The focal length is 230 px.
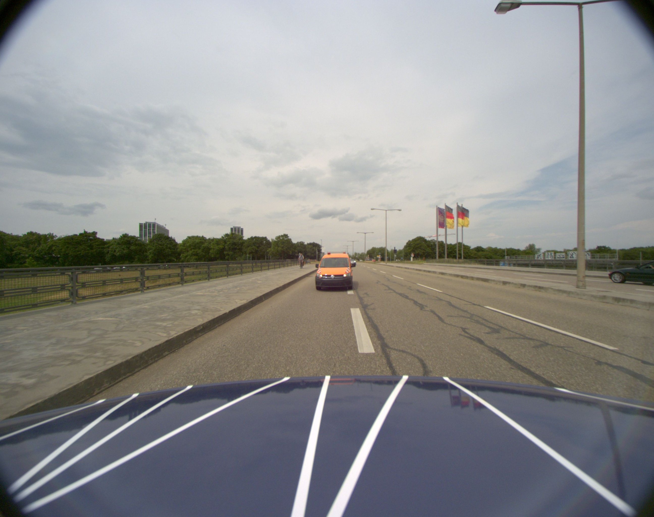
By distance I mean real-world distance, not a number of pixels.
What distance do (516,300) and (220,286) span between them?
496 inches

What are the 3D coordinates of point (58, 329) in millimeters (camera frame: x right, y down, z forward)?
(-5603, 1414, 4768)

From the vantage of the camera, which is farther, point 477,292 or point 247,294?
point 477,292

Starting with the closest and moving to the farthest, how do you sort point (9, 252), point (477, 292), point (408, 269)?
point (477, 292)
point (408, 269)
point (9, 252)

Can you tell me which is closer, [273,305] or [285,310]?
[285,310]

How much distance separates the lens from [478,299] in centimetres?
864

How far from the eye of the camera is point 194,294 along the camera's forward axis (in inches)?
356

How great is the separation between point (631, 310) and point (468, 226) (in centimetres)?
8145

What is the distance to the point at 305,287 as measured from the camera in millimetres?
13014

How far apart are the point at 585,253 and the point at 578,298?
1745 millimetres

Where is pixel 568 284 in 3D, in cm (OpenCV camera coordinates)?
(1413, 135, 1351)

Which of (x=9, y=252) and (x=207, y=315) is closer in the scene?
(x=207, y=315)

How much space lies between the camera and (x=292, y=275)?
744 inches

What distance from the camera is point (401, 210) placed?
42550mm

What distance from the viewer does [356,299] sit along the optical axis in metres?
9.28

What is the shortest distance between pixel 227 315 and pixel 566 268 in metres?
34.1

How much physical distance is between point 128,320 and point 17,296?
8.03 feet

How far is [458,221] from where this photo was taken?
74.9 m

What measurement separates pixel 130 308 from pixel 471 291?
12706 mm

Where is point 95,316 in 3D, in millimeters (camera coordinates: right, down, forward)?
(-5880, 1402, 5802)

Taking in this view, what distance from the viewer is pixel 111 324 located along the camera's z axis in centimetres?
517

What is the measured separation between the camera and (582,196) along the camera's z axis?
26.1 feet

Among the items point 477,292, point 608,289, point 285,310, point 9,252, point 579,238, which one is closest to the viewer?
point 285,310
